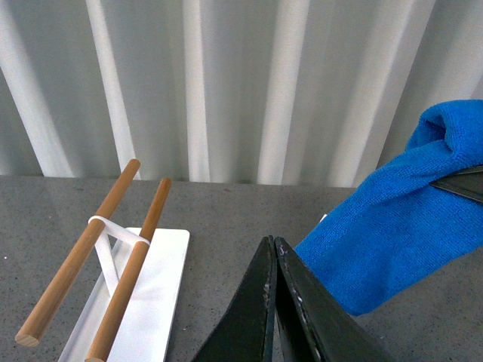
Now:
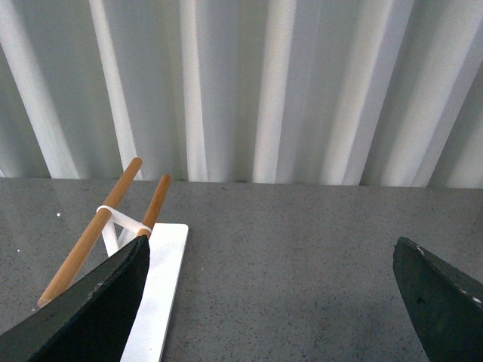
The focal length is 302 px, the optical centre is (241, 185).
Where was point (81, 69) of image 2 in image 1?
[74, 60]
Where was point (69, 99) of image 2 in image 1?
[62, 93]
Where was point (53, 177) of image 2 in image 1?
[45, 175]
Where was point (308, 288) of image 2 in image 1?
hidden
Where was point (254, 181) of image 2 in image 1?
[259, 182]
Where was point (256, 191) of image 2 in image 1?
[262, 194]
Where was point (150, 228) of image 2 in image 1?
[148, 240]
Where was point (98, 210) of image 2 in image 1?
[90, 221]
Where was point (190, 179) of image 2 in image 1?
[191, 179]
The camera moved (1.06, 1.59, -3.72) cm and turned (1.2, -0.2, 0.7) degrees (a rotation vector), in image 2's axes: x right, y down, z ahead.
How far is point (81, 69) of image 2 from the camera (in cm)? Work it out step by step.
Match in image 1: (74, 60)
Lens distortion: small
With the camera's turn undone = (74, 60) rotated by (-1.2, 0.2, -0.7) degrees = (75, 70)
Parallax in x = 75 - 81 = -6 px, too small to triangulate
Depth by eye: about 55.5 cm
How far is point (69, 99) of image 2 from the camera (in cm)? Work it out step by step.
Match in image 1: (62, 93)
Lens distortion: small
With the camera's turn undone = (62, 93) rotated by (-1.2, 0.2, -0.7) degrees = (63, 102)
Parallax in x = 63 - 69 = -6 px, too small to triangulate
Depth by eye: about 57.5 cm
